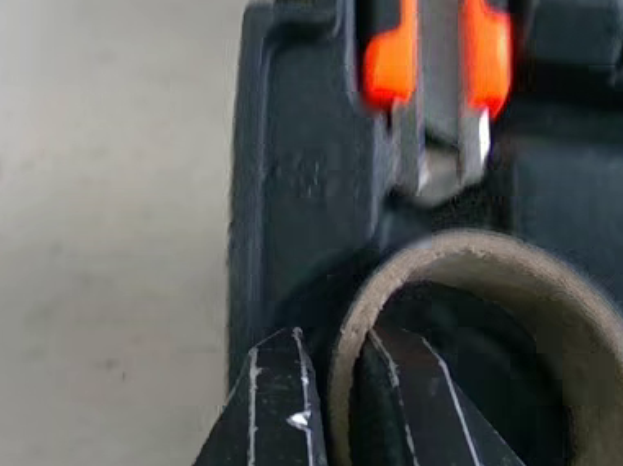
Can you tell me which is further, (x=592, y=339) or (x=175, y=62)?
(x=175, y=62)

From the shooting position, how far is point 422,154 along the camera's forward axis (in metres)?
0.11

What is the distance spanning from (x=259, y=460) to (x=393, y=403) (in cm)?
1.6

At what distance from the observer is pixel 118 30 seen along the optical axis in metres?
0.15

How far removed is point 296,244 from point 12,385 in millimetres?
66

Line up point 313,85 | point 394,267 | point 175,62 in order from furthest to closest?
point 175,62, point 313,85, point 394,267

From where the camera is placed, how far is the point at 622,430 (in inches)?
3.38

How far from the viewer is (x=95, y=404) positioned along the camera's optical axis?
12.1cm

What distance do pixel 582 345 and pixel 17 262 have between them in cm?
10.8

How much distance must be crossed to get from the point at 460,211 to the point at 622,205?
26 mm

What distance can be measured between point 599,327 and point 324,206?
44 mm

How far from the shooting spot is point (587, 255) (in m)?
0.11

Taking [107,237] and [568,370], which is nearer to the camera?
[568,370]

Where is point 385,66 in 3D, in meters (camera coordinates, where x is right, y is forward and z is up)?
(0.012, 0.115, 0.029)

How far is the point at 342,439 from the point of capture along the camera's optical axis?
8.1 centimetres

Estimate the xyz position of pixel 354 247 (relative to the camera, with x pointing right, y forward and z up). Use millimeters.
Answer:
(7, 104, -3)

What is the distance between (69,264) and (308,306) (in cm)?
5.9

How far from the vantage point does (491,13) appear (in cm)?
12.1

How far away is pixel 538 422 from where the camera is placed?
0.10 metres

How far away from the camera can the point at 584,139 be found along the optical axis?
0.12m

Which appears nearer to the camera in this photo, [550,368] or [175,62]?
[550,368]

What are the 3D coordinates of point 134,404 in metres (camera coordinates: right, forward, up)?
(-0.034, 0.120, -0.033)

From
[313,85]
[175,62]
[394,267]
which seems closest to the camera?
[394,267]
